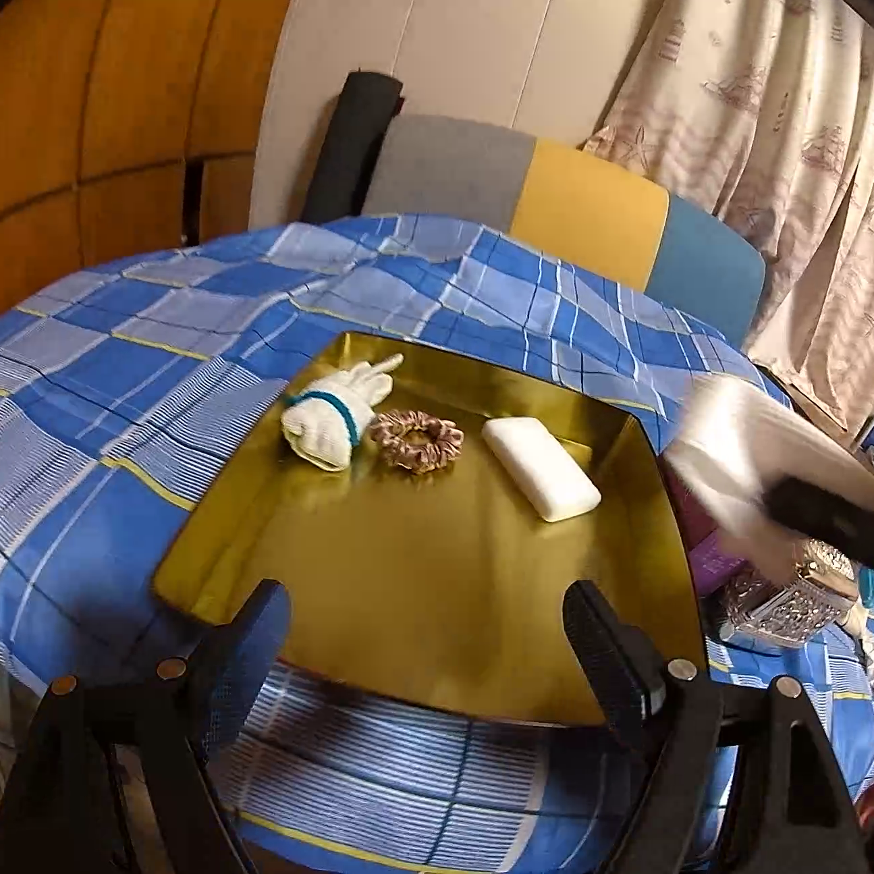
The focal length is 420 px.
true width of the pink scrunchie = 6.8 cm
depth order the pink scrunchie vs the white glove - farther = The pink scrunchie
max dimension of the white sponge = 9.7 cm
which nearer the gold tray or the bed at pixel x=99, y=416 = The gold tray
